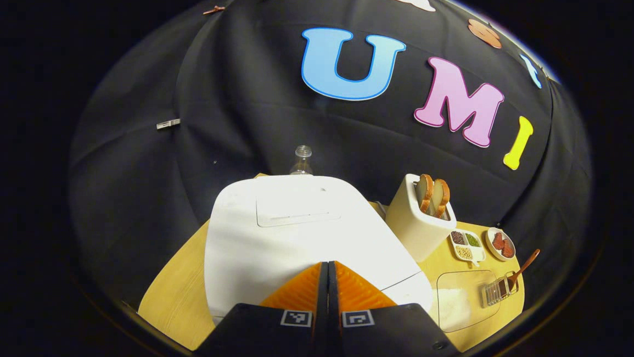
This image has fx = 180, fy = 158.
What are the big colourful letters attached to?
A black cloth backdrop
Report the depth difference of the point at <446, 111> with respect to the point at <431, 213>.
Around 0.096m.
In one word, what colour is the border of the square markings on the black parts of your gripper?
White
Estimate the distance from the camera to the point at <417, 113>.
Around 0.443m.
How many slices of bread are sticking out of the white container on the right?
There are two slices of bread.
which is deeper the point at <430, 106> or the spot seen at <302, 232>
The point at <430, 106>.
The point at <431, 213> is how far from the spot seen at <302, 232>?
Around 0.290m.
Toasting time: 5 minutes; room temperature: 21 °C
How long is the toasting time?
The toasting time is 5 minutes.
